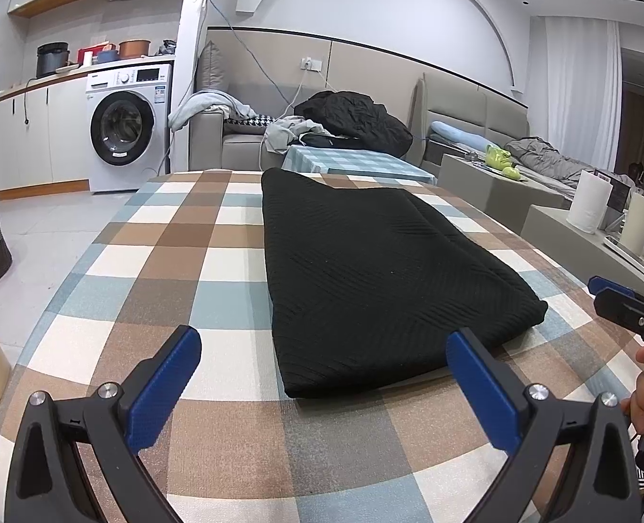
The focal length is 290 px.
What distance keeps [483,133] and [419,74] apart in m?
0.967

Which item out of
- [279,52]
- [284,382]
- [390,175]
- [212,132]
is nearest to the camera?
[284,382]

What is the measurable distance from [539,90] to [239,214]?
421.8 cm

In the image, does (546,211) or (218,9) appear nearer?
(546,211)

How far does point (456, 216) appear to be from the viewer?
1.829 feet

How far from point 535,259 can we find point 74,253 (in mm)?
1755

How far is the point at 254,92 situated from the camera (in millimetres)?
2116

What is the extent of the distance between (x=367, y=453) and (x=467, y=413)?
0.271 ft

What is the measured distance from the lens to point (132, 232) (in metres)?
0.338

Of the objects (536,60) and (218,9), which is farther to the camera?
(536,60)

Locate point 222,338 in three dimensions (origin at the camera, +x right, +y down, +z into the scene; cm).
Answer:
(-7.8, 6.1, 21.8)

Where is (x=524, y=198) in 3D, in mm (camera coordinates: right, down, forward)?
(710, -210, 842)

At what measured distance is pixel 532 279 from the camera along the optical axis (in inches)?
14.37

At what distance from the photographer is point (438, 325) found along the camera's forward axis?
0.737ft

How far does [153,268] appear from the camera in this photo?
28.0cm

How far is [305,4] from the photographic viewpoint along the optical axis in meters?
1.955

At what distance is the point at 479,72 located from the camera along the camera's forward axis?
2.559m

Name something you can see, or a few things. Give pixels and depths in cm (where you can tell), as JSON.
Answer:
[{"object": "bench", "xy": [163, 248], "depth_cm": 31.6}, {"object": "black knitted garment", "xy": [369, 272]}]
